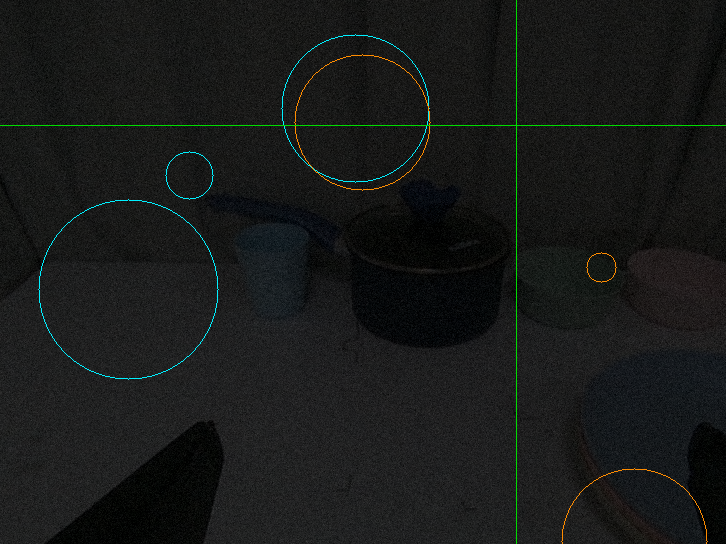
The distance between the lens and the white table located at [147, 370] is 54.2 cm.
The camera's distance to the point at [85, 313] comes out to 63.5 cm.
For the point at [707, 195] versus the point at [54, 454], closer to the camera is the point at [54, 454].
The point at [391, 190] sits 64.0 cm from the camera.
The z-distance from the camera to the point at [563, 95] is 57.3 cm.
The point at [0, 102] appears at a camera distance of 60.5 cm.
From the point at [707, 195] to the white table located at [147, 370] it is 62.5 cm.
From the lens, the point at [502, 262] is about 54.7 cm away.
